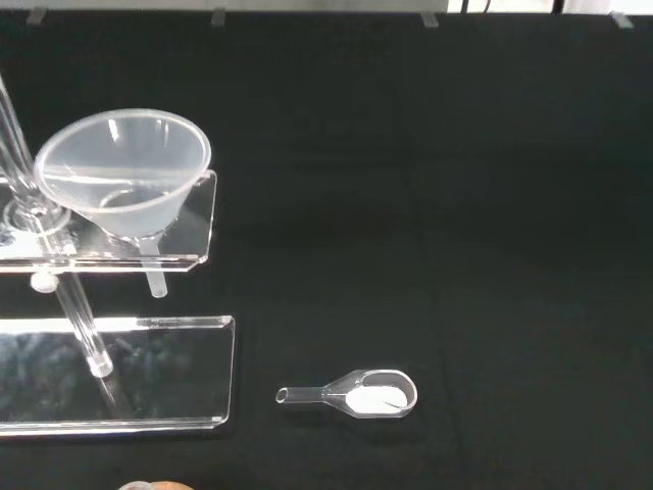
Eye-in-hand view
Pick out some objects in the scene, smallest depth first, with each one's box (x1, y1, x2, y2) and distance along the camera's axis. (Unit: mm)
clear glass tube: [0, 78, 40, 202]; 329 mm
clear plastic funnel: [35, 109, 211, 239]; 360 mm
clear glass tube: [56, 273, 113, 378]; 413 mm
clear plastic scoop: [275, 370, 417, 419]; 478 mm
clear acrylic stand: [0, 79, 235, 436]; 486 mm

